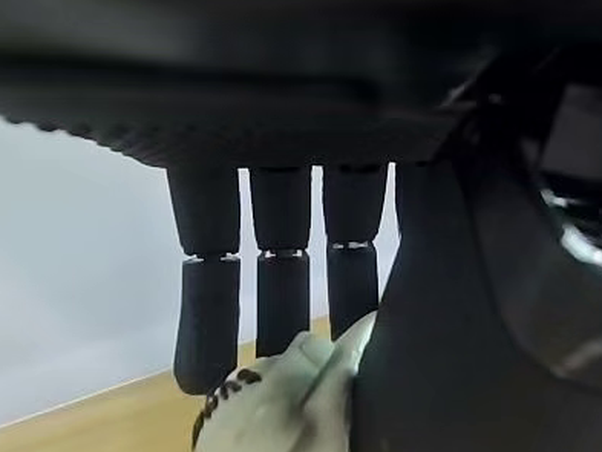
**What's the extra depth of point [166, 438] beyond point [389, 117], in centimeters? Roughly is fine.**
17 centimetres

**Which is farther away in this picture, point [204, 138] or point [357, 248]?**
point [357, 248]

**nearer the camera? point [377, 391] or point [88, 48]**
point [88, 48]

**Guess how far point [584, 166] is from the lens. Answer in centimeters. Roughly is fine.**
6 centimetres

